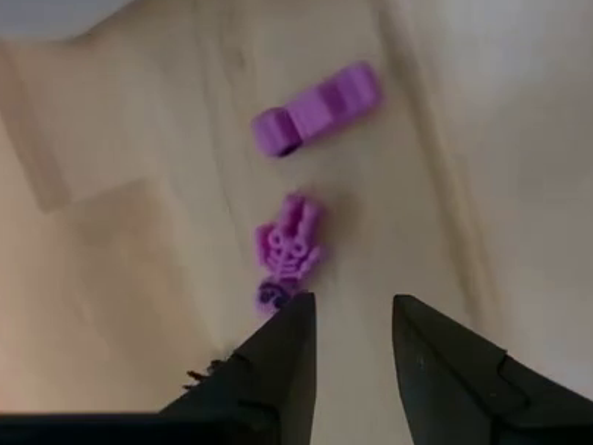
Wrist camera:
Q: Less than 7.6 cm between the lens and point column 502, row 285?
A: No
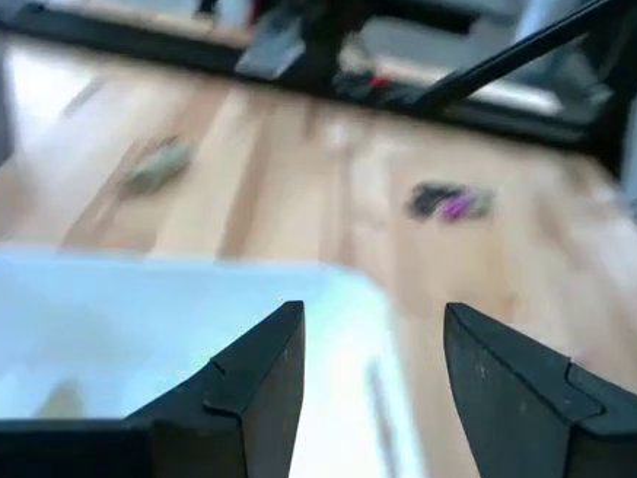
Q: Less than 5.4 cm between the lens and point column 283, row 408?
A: No
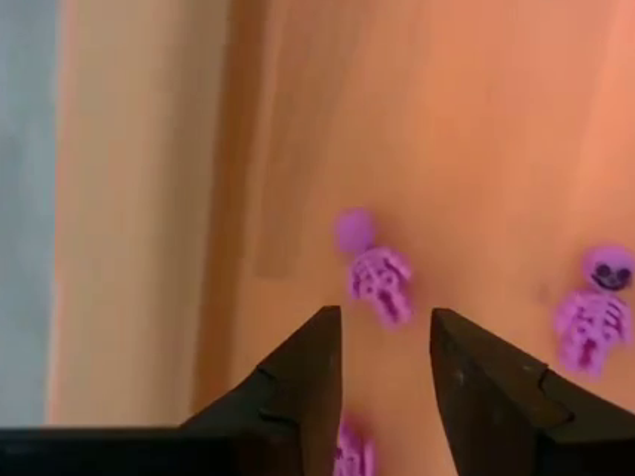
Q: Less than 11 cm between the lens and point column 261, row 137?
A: No
